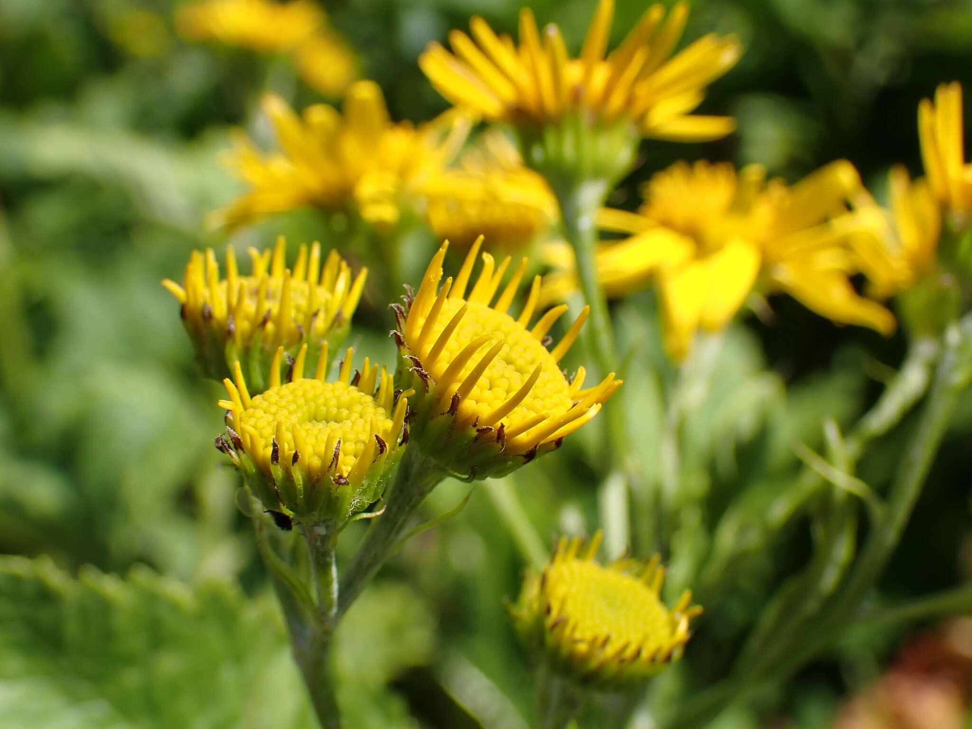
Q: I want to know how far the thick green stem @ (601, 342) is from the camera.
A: about 159 mm
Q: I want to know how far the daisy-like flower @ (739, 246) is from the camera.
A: about 188 mm
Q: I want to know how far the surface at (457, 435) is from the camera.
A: about 124 mm
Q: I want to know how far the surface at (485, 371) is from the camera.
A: about 126 mm
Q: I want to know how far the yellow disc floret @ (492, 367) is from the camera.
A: about 126 mm
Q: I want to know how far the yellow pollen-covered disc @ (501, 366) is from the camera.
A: about 126 mm
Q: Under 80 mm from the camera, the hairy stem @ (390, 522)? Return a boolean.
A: false
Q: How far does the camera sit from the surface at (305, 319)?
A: about 139 mm
